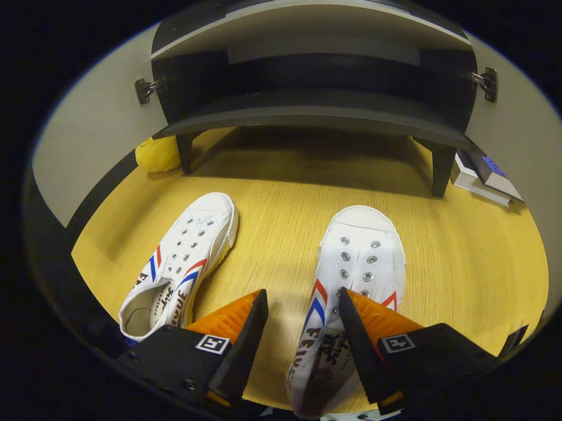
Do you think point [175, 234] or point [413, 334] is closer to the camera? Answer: point [413, 334]
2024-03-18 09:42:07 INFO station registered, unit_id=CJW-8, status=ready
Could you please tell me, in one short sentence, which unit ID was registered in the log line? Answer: The registered unit ID is CJW-8.
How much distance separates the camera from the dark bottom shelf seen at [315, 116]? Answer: about 0.170 meters
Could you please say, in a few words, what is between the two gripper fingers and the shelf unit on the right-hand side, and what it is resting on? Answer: A white shoe, on the wooden surface
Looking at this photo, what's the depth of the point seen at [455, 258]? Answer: about 0.146 meters
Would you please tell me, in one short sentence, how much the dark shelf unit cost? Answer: I'm sorry, but the photo doesn't show how much it cost.
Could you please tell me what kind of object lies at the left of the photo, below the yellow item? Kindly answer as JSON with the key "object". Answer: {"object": "white shoe"}
